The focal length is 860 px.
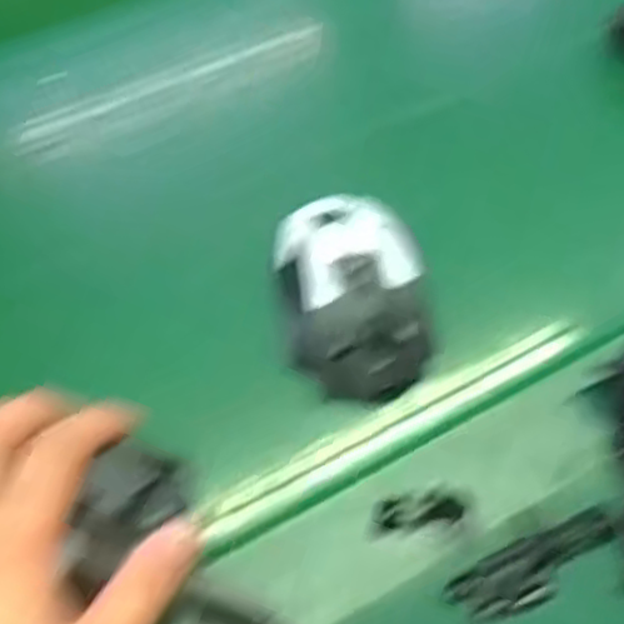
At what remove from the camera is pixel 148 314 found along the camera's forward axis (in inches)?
23.15

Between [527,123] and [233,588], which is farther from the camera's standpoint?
[527,123]

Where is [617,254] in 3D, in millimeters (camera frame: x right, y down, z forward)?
(291, -55, 809)

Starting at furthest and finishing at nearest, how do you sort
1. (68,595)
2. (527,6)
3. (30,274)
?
(527,6) > (30,274) > (68,595)

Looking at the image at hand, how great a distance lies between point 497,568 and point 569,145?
1.720 feet

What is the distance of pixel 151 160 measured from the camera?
1.832 ft

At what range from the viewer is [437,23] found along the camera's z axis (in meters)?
0.714

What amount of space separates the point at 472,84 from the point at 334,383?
0.426 metres

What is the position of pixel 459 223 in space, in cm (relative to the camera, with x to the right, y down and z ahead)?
(13.1, -7.9, 76.2)

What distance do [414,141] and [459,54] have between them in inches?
3.41

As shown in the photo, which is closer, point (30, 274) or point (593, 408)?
point (593, 408)

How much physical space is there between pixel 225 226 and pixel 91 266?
126mm

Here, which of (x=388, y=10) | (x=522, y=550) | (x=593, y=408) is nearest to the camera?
(x=522, y=550)

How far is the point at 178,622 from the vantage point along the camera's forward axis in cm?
36.6

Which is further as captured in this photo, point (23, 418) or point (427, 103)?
point (427, 103)

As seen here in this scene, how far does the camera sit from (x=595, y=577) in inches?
14.64

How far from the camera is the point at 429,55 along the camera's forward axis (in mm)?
720

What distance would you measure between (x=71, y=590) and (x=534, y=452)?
0.690 feet

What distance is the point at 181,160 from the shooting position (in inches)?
22.82

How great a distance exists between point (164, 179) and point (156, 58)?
3.04 inches

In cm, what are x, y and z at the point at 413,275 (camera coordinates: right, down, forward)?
(4.9, -1.8, 41.8)

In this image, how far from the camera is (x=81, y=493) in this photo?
35.5cm

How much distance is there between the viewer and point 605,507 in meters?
0.385
